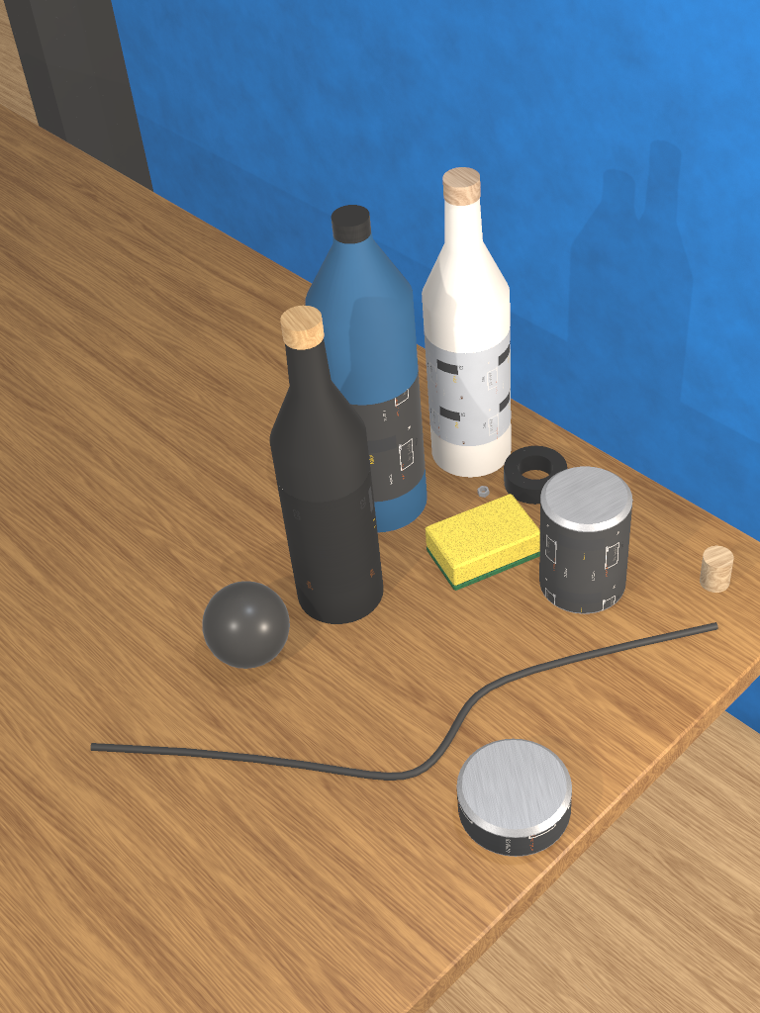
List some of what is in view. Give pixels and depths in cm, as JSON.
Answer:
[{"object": "bottle", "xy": [375, 360], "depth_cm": 110.5}]

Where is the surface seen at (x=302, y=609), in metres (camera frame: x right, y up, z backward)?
(-0.068, -0.090, -1.190)

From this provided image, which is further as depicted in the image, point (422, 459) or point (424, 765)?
point (422, 459)

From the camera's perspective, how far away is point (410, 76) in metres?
1.699

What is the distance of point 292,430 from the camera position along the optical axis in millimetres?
1037

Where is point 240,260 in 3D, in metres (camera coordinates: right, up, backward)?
(-0.159, 0.281, -1.562)

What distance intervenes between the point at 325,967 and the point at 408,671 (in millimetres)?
264

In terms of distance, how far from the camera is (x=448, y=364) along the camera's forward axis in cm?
119.6

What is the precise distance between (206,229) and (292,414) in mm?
649

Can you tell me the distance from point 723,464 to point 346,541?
2.373ft

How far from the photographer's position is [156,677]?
1.150m

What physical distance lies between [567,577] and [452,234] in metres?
0.297

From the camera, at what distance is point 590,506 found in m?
1.099

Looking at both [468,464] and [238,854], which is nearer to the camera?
[238,854]

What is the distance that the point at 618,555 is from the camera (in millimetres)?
1120

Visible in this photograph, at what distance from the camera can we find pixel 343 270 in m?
1.069

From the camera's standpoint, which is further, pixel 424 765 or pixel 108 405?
pixel 108 405

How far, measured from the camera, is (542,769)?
101.8 centimetres
